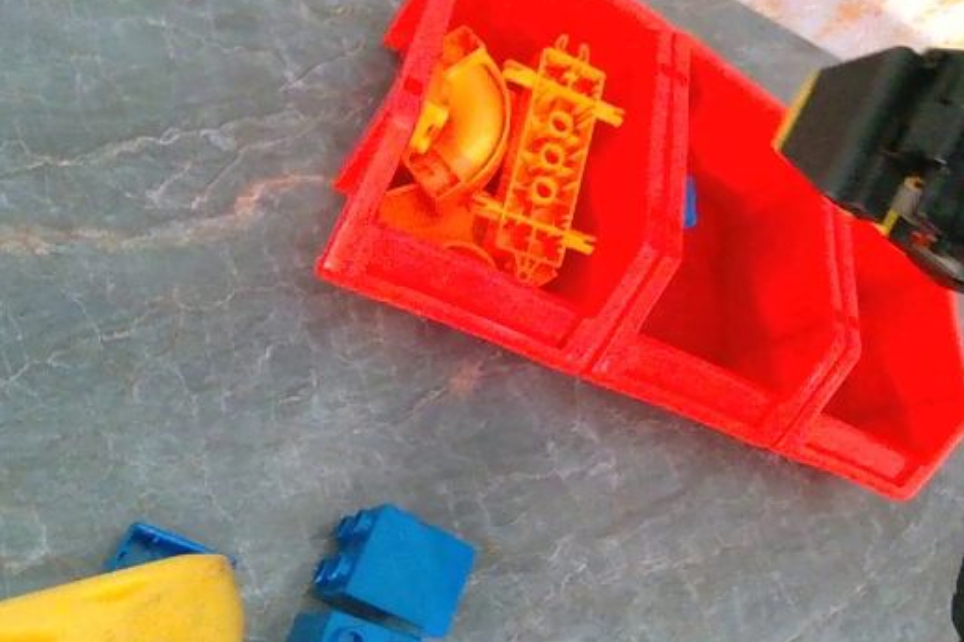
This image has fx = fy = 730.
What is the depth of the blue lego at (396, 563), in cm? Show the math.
Actual size ~ 3.3 cm
Edges: (378, 613), (414, 515)
Size in the image = sqrt((414 - 378)**2 + (613 - 515)**2) = 104 px
Depth = focal length * actual size / size in the image = 730 * 3.3 / 104 = 23.2 cm
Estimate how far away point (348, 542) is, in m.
0.25
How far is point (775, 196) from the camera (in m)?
0.44
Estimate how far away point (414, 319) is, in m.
0.32
